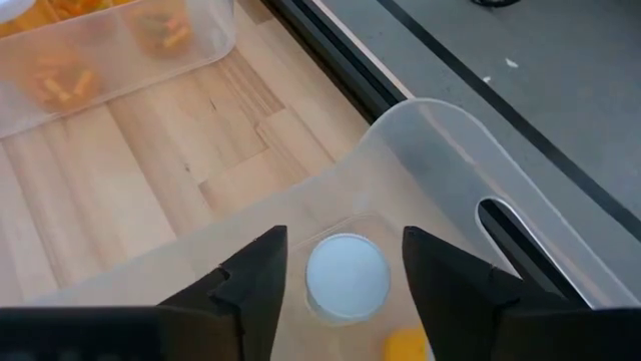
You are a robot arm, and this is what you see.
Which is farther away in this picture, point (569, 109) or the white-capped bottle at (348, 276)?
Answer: point (569, 109)
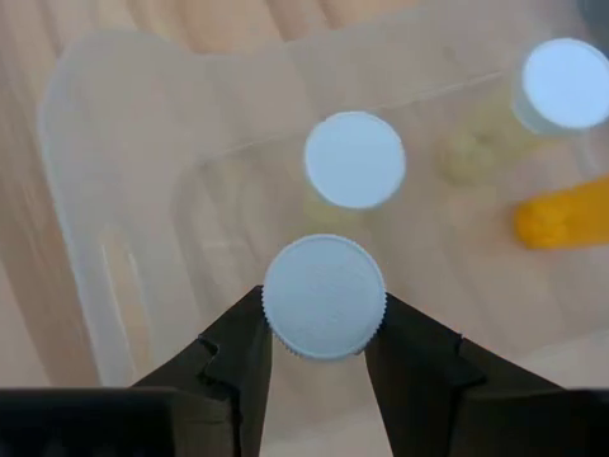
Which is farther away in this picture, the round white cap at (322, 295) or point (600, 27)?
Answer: point (600, 27)
